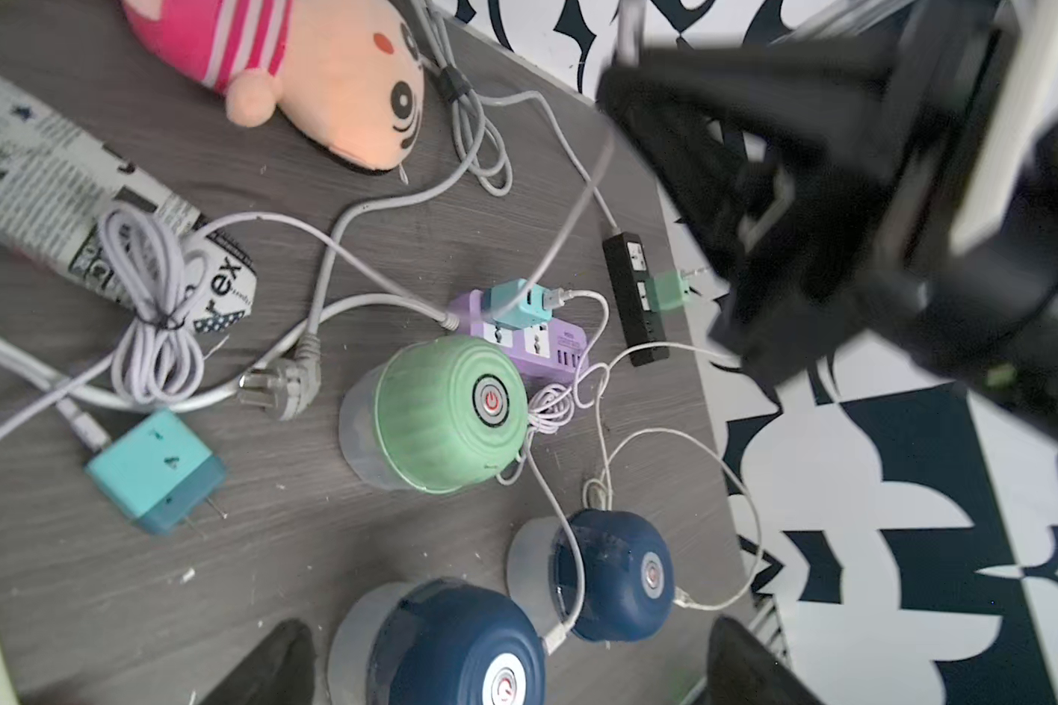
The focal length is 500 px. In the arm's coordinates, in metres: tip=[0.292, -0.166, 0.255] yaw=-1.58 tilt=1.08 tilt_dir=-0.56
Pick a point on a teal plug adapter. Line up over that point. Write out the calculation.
Teal plug adapter: pixel (159, 472)
Spot straight below the gripper: (170, 608)
Gap right in the image ~ -0.024 m
Gap up in the image ~ 0.058 m
Image right, in the arm's axes = (cos(yaw), sin(yaw)) = (cos(-1.58), sin(-1.58)) = (-0.009, -1.000)
Image up, in the arm's axes = (-sin(yaw), cos(yaw)) = (1.000, -0.009)
Move = gap right * image right + gap up * image up = -0.024 * (-0.009, -1.000) + 0.058 * (1.000, -0.009) = (0.058, 0.023) m
Target = tip + move = (0.292, -0.166) + (0.058, 0.023) = (0.350, -0.143) m
Distance to move = sqrt(0.058**2 + 0.023**2) = 0.062 m
Lined up before the move (within 0.02 m)? 0.062 >= 0.02, so no
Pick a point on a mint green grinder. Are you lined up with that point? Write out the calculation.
Mint green grinder: pixel (433, 413)
Spot straight below the gripper: (170, 608)
Gap right in the image ~ 0.080 m
Gap up in the image ~ 0.091 m
Image right, in the arm's axes = (cos(yaw), sin(yaw)) = (cos(-1.58), sin(-1.58)) = (-0.009, -1.000)
Image up, in the arm's axes = (-sin(yaw), cos(yaw)) = (1.000, -0.009)
Move = gap right * image right + gap up * image up = 0.080 * (-0.009, -1.000) + 0.091 * (1.000, -0.009) = (0.090, -0.081) m
Target = tip + move = (0.292, -0.166) + (0.090, -0.081) = (0.382, -0.247) m
Distance to move = sqrt(0.090**2 + (-0.081)**2) = 0.121 m
Lined up (within 0.02 m)? 0.121 >= 0.02, so no
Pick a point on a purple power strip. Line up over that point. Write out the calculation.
Purple power strip: pixel (542, 348)
Spot straight below the gripper: (170, 608)
Gap right in the image ~ 0.255 m
Gap up in the image ~ 0.202 m
Image right, in the arm's axes = (cos(yaw), sin(yaw)) = (cos(-1.58), sin(-1.58)) = (-0.009, -1.000)
Image up, in the arm's axes = (-sin(yaw), cos(yaw)) = (1.000, -0.009)
Move = gap right * image right + gap up * image up = 0.255 * (-0.009, -1.000) + 0.202 * (1.000, -0.009) = (0.200, -0.257) m
Target = tip + move = (0.292, -0.166) + (0.200, -0.257) = (0.492, -0.423) m
Distance to move = sqrt(0.200**2 + (-0.257)**2) = 0.326 m
Lined up before the move (within 0.02 m)? 0.326 >= 0.02, so no
